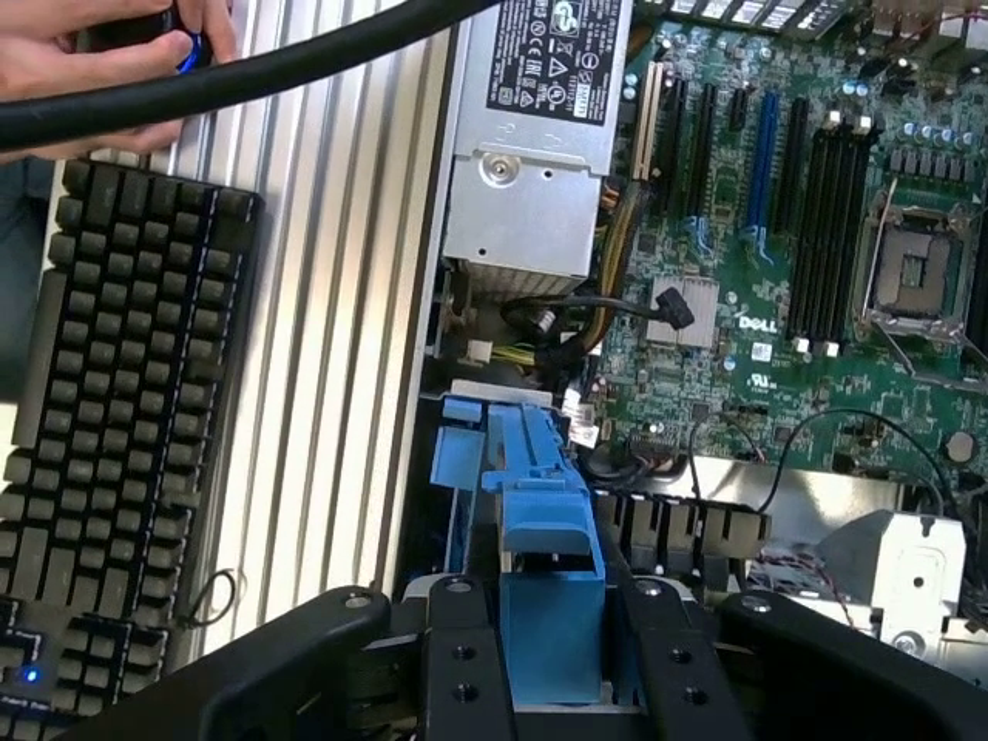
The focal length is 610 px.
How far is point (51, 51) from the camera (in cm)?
33.9
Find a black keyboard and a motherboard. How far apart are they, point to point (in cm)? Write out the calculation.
Black keyboard: at (148, 253), depth ≈ 38.5 cm
Motherboard: at (811, 223), depth ≈ 40.8 cm
Gap in the image plane ≈ 43.6 cm
Depth gap = 40.8 − 38.5 = 2.3 cm
Total distance = √(gap in the image plane² + depth gap²) = √(43.6² + 2.3²) = 43.7 cm
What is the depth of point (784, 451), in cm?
40.1
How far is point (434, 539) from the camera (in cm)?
30.1
